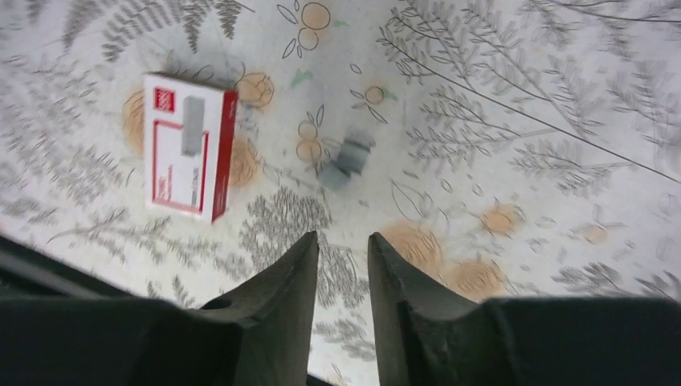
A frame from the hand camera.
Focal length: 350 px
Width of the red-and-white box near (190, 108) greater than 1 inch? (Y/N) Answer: Y
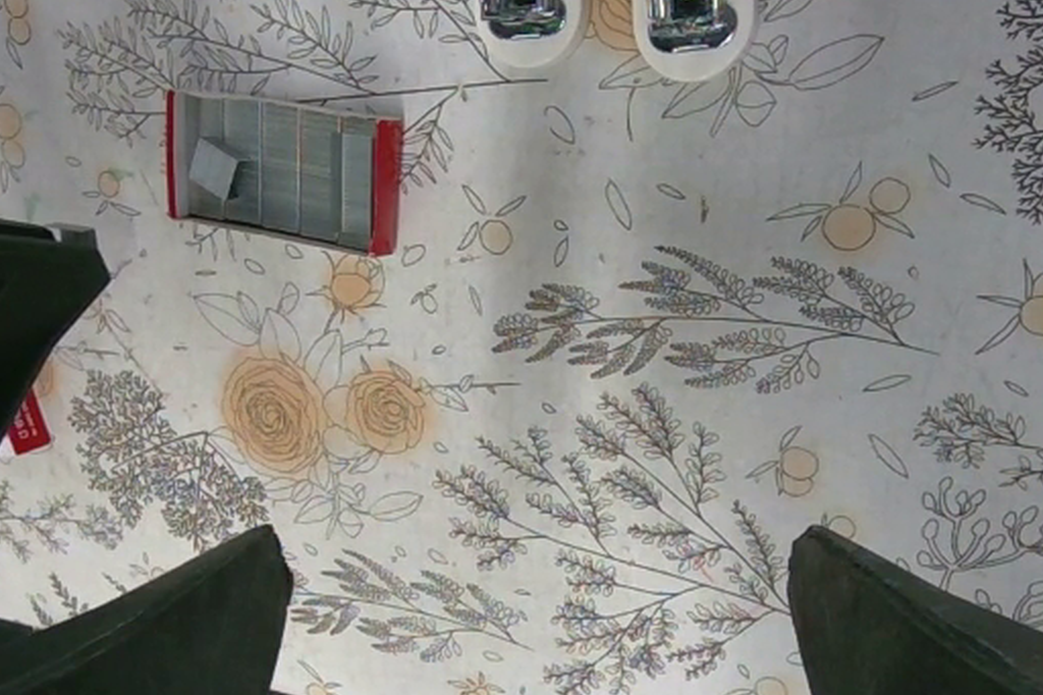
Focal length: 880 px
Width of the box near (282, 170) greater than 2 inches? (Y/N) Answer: N
